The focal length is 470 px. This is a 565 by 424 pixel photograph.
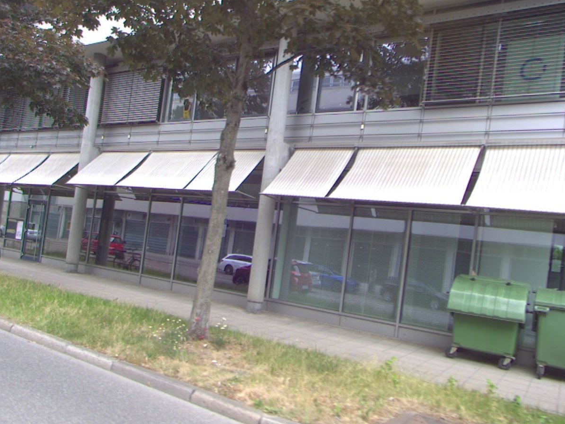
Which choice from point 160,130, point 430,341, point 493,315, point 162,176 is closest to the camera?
point 493,315

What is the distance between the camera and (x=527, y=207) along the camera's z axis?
7774 millimetres

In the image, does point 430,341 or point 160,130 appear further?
point 160,130

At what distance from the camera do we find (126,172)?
1398cm

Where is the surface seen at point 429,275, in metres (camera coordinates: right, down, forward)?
(3.20, 1.34, 10.14)

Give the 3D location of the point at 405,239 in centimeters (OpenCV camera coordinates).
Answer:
(277, 61, 1052)

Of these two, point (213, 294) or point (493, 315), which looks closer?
point (213, 294)

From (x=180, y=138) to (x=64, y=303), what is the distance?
7.25 metres

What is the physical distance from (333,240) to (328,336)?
283 cm

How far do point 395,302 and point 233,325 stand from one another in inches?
160

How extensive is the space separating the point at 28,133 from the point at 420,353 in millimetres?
17093

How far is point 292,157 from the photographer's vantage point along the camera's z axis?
1193 centimetres

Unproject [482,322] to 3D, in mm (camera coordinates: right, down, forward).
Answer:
(3529, 1884, 8163)

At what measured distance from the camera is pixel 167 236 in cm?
2125

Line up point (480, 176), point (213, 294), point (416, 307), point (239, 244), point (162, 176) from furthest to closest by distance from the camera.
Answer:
1. point (239, 244)
2. point (162, 176)
3. point (416, 307)
4. point (480, 176)
5. point (213, 294)

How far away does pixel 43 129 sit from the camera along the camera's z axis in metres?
18.4

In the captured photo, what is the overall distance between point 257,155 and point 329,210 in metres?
2.30

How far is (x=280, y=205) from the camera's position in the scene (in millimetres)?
11989

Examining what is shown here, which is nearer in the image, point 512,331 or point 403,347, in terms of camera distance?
point 512,331

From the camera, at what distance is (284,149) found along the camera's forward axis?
11.7 meters

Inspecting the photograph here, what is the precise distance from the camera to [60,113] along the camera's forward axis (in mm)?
11691

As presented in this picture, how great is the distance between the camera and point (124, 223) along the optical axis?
17904 mm

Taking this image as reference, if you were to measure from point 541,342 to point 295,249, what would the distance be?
19.8 feet
